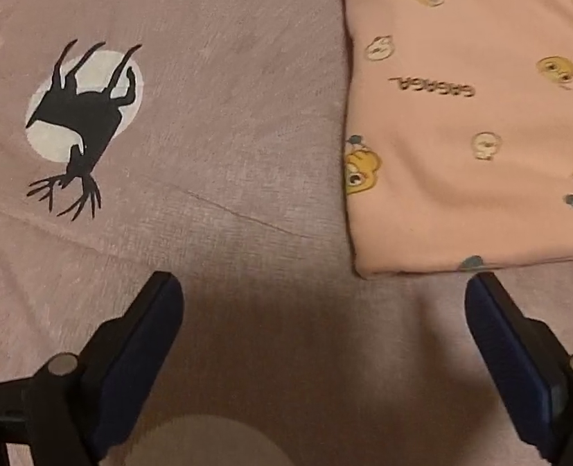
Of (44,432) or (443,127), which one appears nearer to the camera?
(44,432)

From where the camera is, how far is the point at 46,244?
160mm

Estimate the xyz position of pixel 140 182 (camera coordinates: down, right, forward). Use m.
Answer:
(-0.020, -0.062, 0.173)

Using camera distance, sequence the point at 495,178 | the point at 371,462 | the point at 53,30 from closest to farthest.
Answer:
1. the point at 371,462
2. the point at 495,178
3. the point at 53,30

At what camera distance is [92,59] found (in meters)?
0.20

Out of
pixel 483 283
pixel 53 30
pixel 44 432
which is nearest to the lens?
pixel 44 432

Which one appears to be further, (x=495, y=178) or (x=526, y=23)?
(x=526, y=23)

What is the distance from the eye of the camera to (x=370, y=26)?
6.75 inches

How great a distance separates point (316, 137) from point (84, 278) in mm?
115

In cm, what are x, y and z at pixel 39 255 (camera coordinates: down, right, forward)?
(1.3, -10.4, 15.8)

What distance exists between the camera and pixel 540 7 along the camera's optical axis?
0.587 ft

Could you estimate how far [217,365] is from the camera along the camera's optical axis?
14.7 centimetres

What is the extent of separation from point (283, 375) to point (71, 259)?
0.10 meters

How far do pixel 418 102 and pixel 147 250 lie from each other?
122 mm

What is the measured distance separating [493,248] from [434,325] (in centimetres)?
3.7

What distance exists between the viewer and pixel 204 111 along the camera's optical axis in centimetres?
18.7

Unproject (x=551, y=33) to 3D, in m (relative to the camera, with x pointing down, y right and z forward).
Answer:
(-0.101, 0.138, 0.174)

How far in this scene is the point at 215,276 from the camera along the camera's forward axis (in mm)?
159

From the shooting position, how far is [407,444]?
135mm

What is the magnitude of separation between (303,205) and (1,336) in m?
0.14

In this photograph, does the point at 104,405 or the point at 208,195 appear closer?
the point at 104,405

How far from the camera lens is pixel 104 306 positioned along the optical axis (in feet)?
0.50
